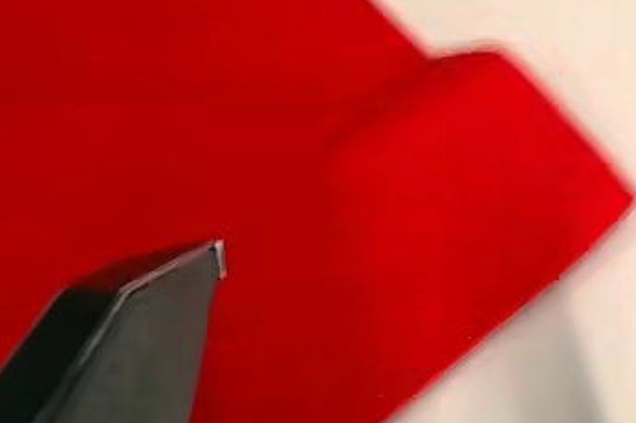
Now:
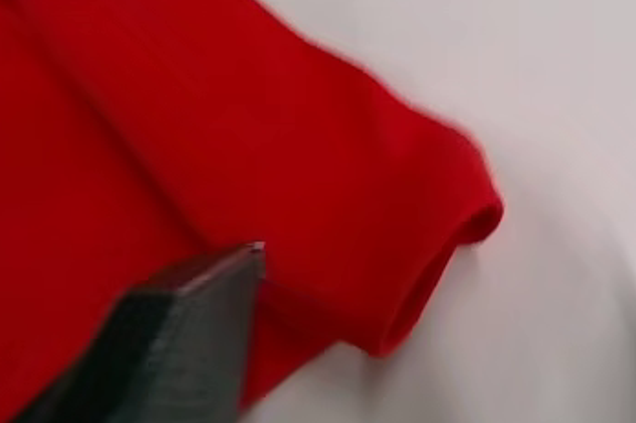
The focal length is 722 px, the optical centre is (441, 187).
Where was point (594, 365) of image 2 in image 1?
out of view
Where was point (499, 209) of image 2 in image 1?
moved
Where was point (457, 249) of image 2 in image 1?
moved
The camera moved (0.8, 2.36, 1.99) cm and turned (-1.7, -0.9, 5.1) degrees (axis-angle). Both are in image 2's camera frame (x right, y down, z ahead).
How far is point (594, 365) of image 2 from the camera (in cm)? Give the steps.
In image 1: out of view, so can't triangulate
Estimated depth ≈ 11.0 cm
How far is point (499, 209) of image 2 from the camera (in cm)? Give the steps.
In image 1: it moved, so can't triangulate
Estimated depth ≈ 12.1 cm
